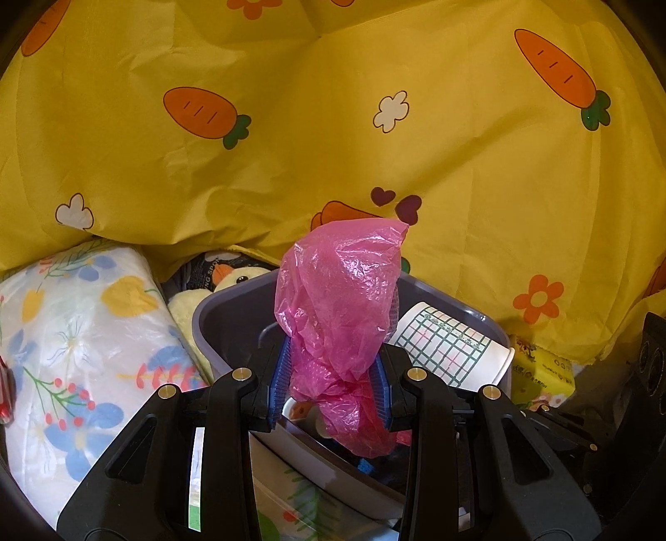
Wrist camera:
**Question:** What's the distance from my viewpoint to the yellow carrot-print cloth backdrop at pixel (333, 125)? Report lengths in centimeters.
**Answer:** I'd say 37.1 cm.

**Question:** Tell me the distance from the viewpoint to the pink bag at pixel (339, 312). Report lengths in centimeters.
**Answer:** I'd say 8.5 cm.

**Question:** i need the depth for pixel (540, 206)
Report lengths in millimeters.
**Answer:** Maybe 242 mm.

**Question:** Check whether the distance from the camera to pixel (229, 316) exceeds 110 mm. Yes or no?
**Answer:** yes

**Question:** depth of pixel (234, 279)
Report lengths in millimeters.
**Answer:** It's 349 mm away.

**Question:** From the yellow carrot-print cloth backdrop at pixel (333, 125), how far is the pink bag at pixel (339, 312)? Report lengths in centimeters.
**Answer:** Somewhere around 37.7 cm.

